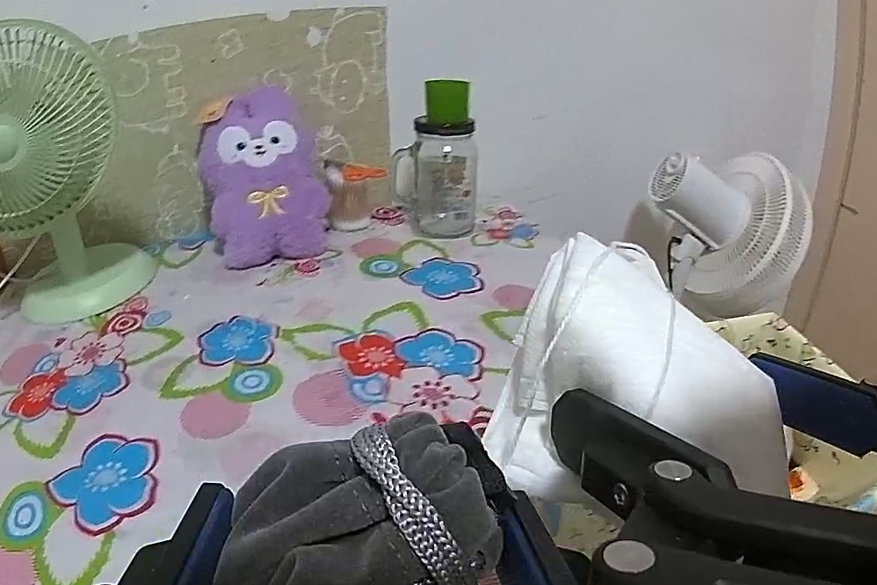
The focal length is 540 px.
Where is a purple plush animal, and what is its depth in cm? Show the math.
Position in the image: (253, 155)
Edges: (208, 189), (313, 166)
Apparent size = √((313 − 208)² + (189 − 166)²) = 107 px
Physical size ≈ 12.3 cm
Depth = focal length × physical size / apparent size = 540 × 12.3 / 107 = 62.1 cm
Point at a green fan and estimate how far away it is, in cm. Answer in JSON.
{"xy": [13, 112], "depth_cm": 36.2}
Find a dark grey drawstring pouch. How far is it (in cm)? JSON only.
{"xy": [351, 540], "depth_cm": 9.7}
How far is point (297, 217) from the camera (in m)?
0.58
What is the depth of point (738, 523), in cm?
6.2
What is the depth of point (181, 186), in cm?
66.0
